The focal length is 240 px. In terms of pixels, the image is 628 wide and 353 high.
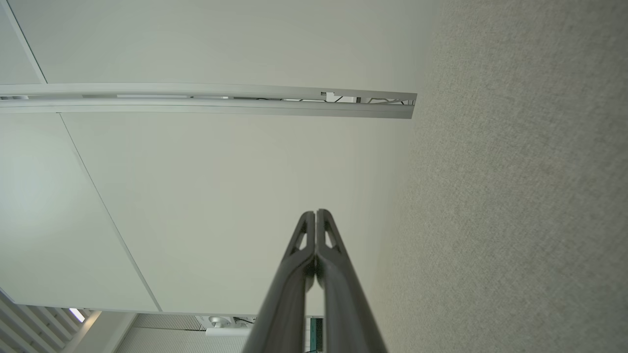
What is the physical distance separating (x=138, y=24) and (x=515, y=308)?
833 millimetres

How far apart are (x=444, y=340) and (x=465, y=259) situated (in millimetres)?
93

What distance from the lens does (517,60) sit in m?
0.154

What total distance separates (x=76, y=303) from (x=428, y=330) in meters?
1.371

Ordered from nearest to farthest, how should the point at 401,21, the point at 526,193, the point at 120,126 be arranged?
the point at 526,193 → the point at 401,21 → the point at 120,126

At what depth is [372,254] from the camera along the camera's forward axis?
0.894 metres

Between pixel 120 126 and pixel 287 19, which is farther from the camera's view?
pixel 120 126

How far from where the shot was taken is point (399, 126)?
2.194 feet

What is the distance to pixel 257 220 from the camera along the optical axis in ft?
2.693

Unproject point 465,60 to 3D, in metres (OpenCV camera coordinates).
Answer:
(0.136, -0.121, 0.212)

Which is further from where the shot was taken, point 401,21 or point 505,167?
point 401,21

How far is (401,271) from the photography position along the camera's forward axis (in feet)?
1.194

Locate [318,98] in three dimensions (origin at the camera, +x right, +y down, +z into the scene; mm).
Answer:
(13, -260, 643)

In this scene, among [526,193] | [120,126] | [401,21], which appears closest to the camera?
[526,193]

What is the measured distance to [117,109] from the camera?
2.083ft

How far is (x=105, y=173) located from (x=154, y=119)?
24.5cm

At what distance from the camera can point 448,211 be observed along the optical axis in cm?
23.3

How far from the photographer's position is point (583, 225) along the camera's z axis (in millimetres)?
115

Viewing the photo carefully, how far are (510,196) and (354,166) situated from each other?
1.893 feet

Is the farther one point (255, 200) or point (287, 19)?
point (255, 200)

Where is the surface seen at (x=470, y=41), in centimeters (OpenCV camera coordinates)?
(13.7, -13.4, 20.5)

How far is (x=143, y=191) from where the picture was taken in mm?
746
